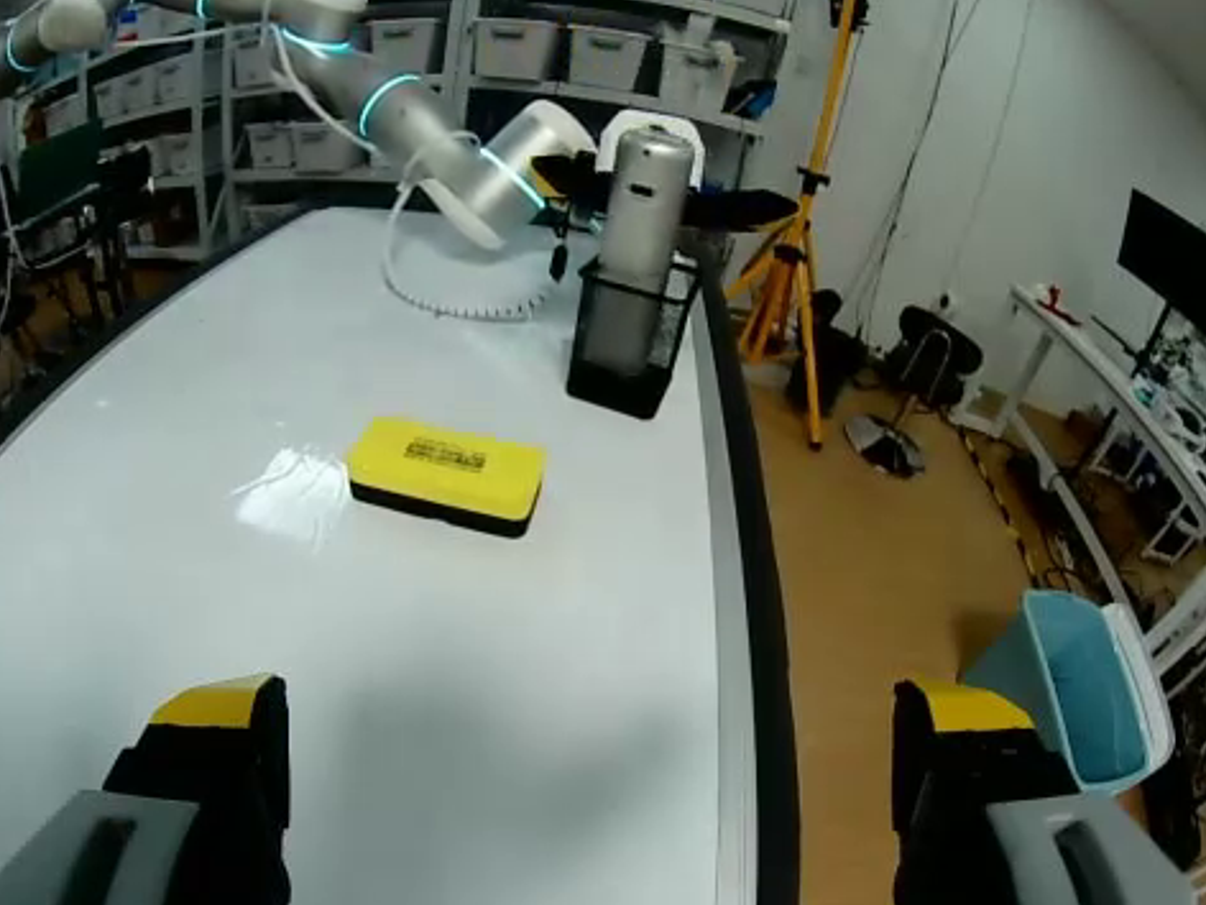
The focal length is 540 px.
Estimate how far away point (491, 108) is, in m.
1.884
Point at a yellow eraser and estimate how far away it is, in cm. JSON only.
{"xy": [479, 481], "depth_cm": 28.4}
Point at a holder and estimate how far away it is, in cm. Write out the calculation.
Pixel: (624, 346)
Opposite edges: (579, 326), (681, 338)
Size in pixels = √((681 - 579)² + (338 - 326)²) = 103 px
Real size ≈ 7.2 cm
Distance = focal length · real size / size in pixels = 540 · 7.2 / 103 = 37.7 cm
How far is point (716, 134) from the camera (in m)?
2.036
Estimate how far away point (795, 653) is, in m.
1.169
